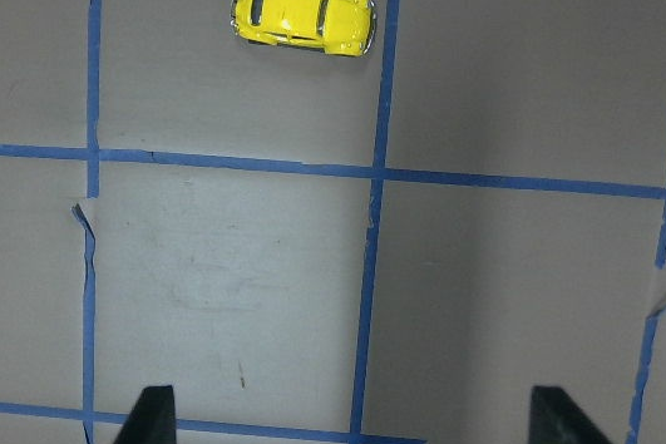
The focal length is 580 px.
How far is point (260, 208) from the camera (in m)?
0.489
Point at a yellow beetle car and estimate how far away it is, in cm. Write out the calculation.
Location: (270, 13)
Edges: (231, 8), (373, 27)
Size in pixels = √((373 − 231)² + (27 − 8)²) = 143 px
Real size ≈ 11.2 cm
Depth = focal length × real size ÷ size in pixels = 580 × 11.2 ÷ 143 = 45.4 cm
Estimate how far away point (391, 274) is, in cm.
49.2
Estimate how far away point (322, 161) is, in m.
0.481
